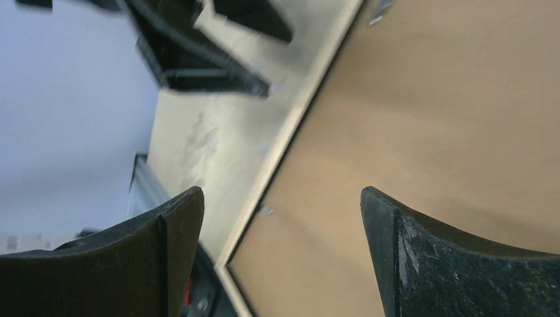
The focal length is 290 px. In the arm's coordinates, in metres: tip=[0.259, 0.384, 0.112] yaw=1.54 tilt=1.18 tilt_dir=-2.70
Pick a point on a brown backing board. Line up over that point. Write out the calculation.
Brown backing board: pixel (430, 127)
Where the gripper would land: (376, 190)
Error right in the image ≈ 0.041 m
Error up in the image ≈ 0.041 m
Image right, in the arm's axes = (cos(yaw), sin(yaw)) = (cos(1.54), sin(1.54)) = (0.031, 1.000)
Image up, in the arm's axes = (-sin(yaw), cos(yaw)) = (-1.000, 0.031)
Move = error right × image right + error up × image up = 0.041 × (0.031, 1.000) + 0.041 × (-1.000, 0.031) = (-0.040, 0.042) m
Target = tip + move = (0.259, 0.384) + (-0.040, 0.042) = (0.219, 0.426) m
Distance to move = √((-0.040)² + 0.042²) = 0.058 m
Already lined up (within 0.02 m)? 0.058 ≥ 0.02, so no
